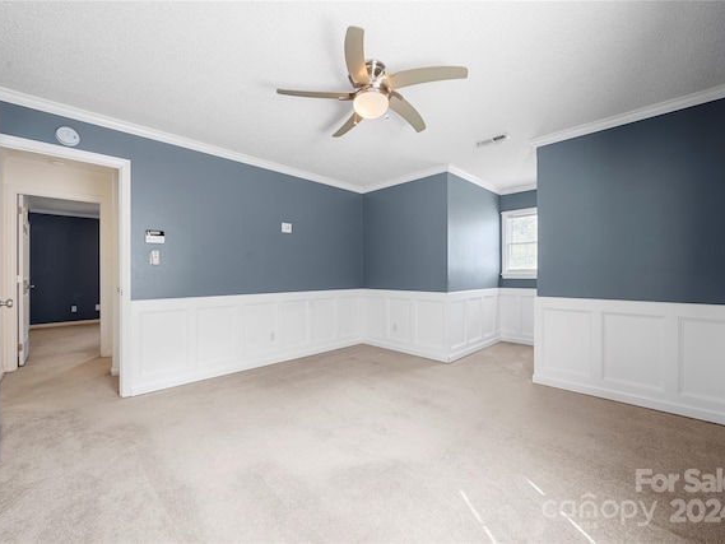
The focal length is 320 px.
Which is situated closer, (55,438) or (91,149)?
(55,438)

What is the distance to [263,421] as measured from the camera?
259 cm

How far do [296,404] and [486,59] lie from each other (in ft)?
10.2

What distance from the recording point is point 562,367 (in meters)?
3.39

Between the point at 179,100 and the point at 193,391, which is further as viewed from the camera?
the point at 193,391

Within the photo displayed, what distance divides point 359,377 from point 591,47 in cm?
343

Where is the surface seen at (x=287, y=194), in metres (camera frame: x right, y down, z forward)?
(-1.06, -1.09, 4.52)

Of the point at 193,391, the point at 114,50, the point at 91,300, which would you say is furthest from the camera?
the point at 91,300

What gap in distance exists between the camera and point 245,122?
10.2ft

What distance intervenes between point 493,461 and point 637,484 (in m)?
0.76

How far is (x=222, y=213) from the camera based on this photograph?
12.6ft

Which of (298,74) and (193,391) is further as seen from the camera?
(193,391)

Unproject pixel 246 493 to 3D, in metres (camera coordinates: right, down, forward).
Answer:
(-0.63, 1.20, 1.74)

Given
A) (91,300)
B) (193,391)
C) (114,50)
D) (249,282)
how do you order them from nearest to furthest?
(114,50)
(193,391)
(249,282)
(91,300)

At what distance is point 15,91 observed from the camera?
2531mm

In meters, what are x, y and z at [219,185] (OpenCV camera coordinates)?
(-1.69, -1.03, 3.81)

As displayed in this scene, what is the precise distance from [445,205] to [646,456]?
3.24 meters

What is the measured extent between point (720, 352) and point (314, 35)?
385 cm

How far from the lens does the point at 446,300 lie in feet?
14.5

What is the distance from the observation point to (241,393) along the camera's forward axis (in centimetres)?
320

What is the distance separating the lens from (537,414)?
2738 mm

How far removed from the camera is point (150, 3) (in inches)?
68.3

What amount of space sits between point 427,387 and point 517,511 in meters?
1.74
